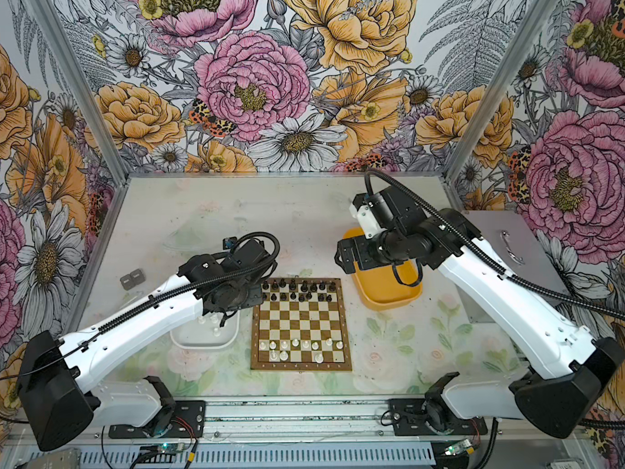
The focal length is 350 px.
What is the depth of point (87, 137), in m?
1.064
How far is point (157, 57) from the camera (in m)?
0.960
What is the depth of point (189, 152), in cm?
121.8
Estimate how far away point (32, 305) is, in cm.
80.8
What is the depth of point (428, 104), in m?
1.080
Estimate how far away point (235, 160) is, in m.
1.246
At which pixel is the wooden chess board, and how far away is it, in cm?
(300, 324), 87.8 cm
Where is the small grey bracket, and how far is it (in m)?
(136, 276), 0.962 m
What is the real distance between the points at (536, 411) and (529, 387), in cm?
3.2
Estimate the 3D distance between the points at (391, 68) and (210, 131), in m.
0.586
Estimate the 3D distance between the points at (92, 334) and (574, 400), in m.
0.574
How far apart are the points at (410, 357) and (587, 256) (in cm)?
44.2
